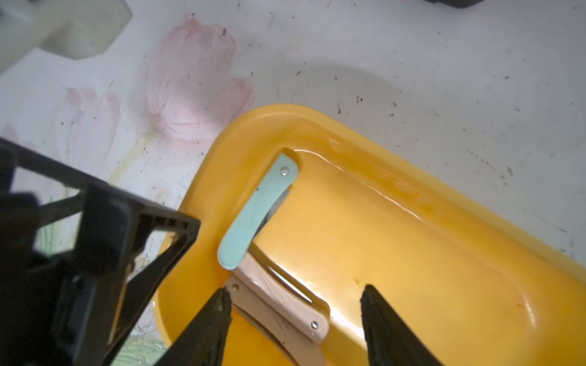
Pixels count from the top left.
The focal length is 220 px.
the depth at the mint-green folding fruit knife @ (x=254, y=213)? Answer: The mint-green folding fruit knife @ (x=254, y=213) appears at a camera distance of 7.0 inches.
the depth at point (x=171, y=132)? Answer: Point (x=171, y=132) appears at a camera distance of 8.2 inches.
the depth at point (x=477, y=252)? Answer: Point (x=477, y=252) appears at a camera distance of 6.1 inches.
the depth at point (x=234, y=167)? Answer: Point (x=234, y=167) appears at a camera distance of 5.9 inches.
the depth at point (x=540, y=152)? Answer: Point (x=540, y=152) appears at a camera distance of 5.7 inches.
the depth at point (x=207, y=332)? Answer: Point (x=207, y=332) appears at a camera distance of 2.8 inches.
